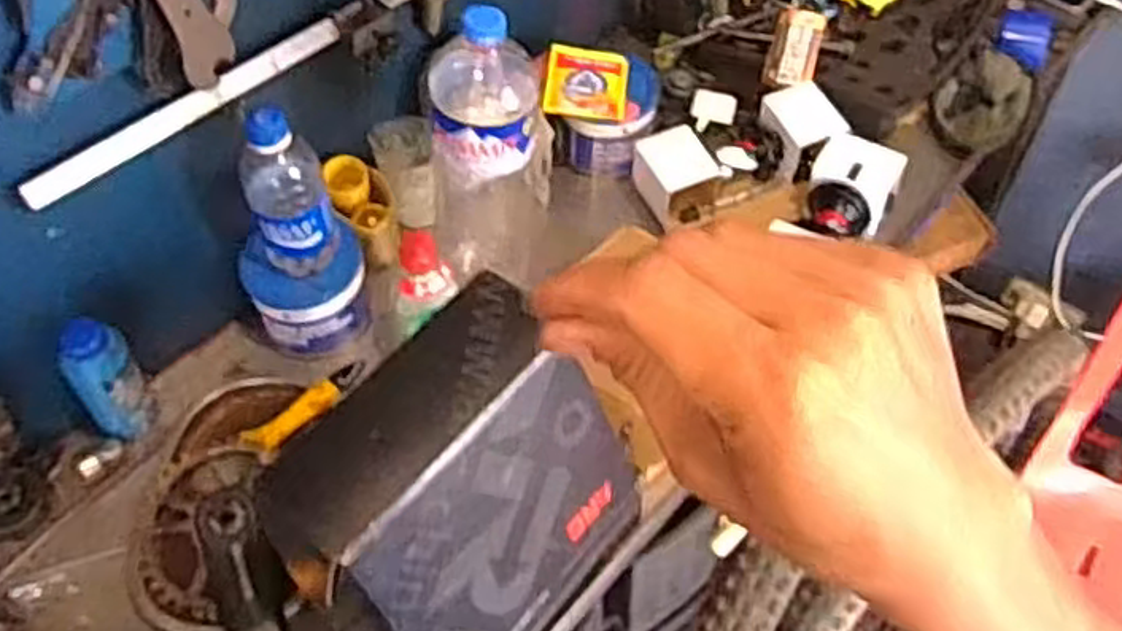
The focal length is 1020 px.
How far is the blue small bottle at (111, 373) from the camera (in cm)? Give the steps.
Opposite edges: (73, 319), (135, 441)
Real span ≈ 11.0 cm
Span in the image = sqrt((135 - 73)^2 + (441 - 319)^2) = 137 px
Distance = focal length * real span / span in the image = 1020 * 11.0 / 137 = 81.9 cm
